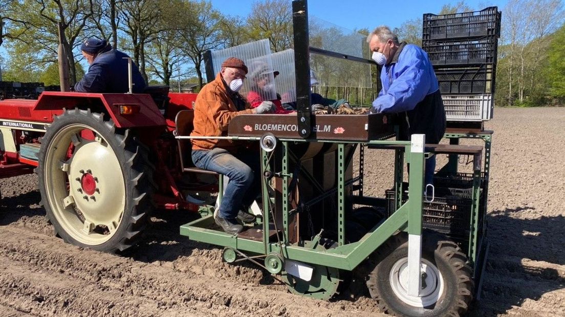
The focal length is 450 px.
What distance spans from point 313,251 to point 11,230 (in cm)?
369

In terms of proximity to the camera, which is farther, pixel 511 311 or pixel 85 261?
pixel 85 261

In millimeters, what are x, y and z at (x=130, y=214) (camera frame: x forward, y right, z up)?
(3852, -1309, -482)

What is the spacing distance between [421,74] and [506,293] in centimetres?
176

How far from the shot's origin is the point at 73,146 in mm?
4441

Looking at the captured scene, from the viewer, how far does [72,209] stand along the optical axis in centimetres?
450

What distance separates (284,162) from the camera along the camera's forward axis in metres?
3.16

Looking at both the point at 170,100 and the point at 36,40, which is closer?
the point at 170,100

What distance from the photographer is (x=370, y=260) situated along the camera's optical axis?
304 cm

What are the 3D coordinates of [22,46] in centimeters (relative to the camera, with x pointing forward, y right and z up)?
(2445, -1420, 613)

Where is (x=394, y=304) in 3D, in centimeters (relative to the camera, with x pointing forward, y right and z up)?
(295, 74, -97)

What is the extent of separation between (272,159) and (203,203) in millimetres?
1149

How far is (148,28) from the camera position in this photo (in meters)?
27.0

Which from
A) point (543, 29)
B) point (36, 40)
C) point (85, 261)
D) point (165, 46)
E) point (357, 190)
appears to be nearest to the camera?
point (85, 261)

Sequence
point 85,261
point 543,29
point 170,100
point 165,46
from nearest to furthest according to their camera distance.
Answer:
point 85,261 → point 170,100 → point 165,46 → point 543,29

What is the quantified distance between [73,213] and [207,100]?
2.06 meters

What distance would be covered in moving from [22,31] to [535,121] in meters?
25.0

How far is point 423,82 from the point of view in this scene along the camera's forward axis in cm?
315

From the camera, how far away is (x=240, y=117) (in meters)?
3.29

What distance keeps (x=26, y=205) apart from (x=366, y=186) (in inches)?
185

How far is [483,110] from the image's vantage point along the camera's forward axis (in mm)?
4922

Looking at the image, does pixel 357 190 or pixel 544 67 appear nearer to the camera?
pixel 357 190

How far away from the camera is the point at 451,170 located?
4.38m
